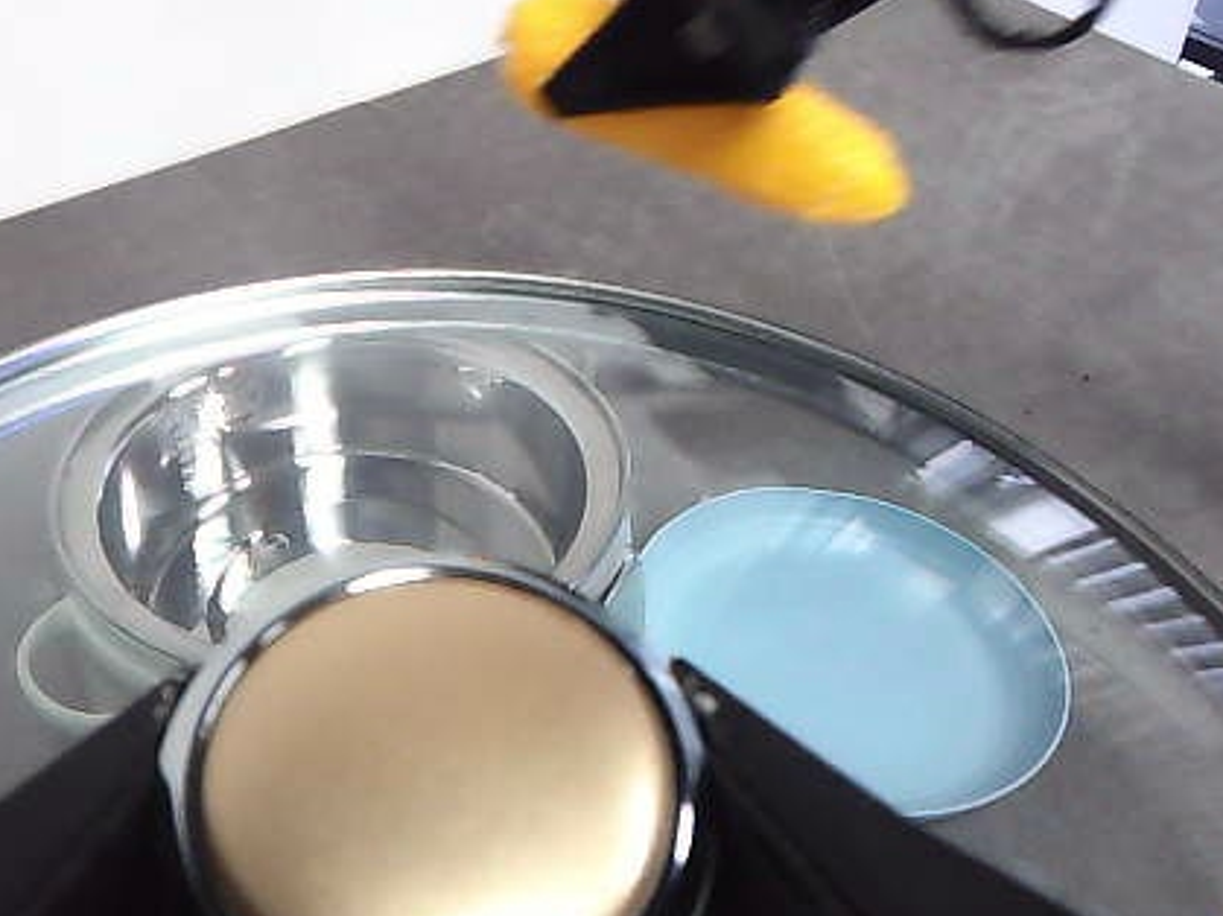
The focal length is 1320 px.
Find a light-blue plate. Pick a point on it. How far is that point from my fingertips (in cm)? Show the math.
Where the fingertips would meet: pixel (433, 706), depth ≈ 13.3 cm
Light-blue plate: pixel (850, 643), depth ≈ 62.1 cm
Forward = object depth - fingertip depth = 62.1 - 13.3 = 48.8 cm
Right of the fingertips ≈ 19.5 cm
Down from the fingertips ≈ 6.9 cm
Total distance = sqrt(forward^2 + right^2 + down^2) = sqrt(48.8^2 + 19.5^2 + 6.9^2) = 53.0 cm
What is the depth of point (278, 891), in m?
0.089
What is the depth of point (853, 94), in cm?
100.6
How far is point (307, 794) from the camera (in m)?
0.094
